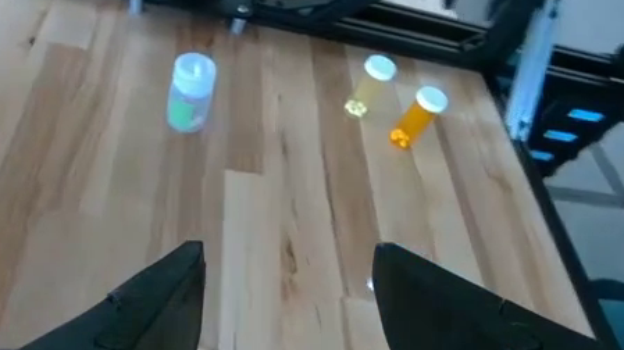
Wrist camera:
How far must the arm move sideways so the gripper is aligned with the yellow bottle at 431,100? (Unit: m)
Probably 0.146 metres right.
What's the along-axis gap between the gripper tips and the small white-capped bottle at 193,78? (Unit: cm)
The small white-capped bottle at 193,78 is 24.6 centimetres ahead.
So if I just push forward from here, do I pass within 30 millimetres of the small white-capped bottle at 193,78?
nope
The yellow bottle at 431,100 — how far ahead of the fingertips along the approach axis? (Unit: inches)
12.3 inches.
